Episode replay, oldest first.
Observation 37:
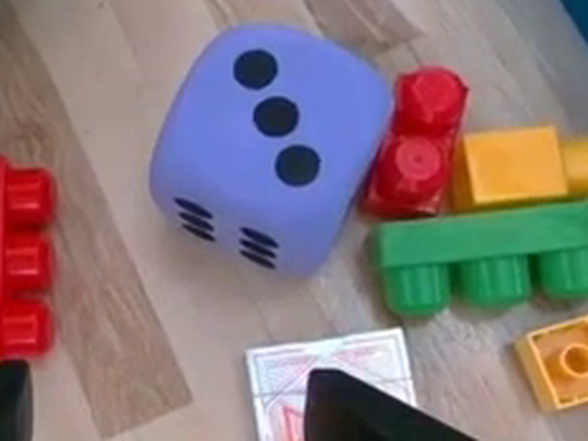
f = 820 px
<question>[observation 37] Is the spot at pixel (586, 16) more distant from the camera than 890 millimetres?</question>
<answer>No.</answer>
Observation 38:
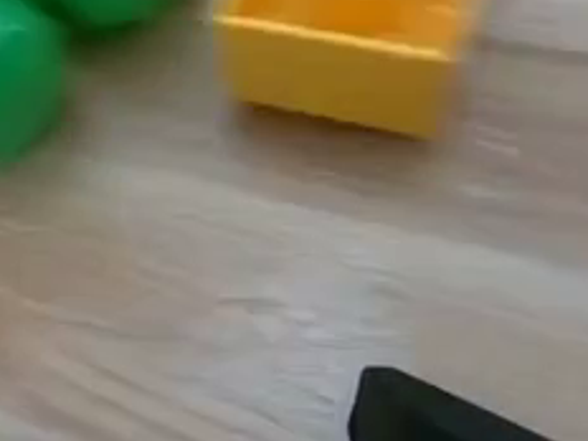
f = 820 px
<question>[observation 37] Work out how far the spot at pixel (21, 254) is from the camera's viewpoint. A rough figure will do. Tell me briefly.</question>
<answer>Somewhere near 358 millimetres.</answer>
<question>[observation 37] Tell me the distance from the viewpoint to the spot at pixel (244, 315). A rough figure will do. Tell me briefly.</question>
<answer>383 millimetres, roughly.</answer>
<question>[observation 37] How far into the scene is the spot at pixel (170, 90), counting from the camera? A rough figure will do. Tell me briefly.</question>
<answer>Roughly 413 millimetres.</answer>
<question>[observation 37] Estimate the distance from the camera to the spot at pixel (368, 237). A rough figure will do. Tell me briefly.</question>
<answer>Around 396 millimetres.</answer>
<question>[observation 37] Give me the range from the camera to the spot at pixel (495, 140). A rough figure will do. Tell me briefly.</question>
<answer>About 379 millimetres from the camera.</answer>
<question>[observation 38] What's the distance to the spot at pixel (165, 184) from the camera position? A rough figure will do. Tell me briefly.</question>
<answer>118 millimetres from the camera.</answer>
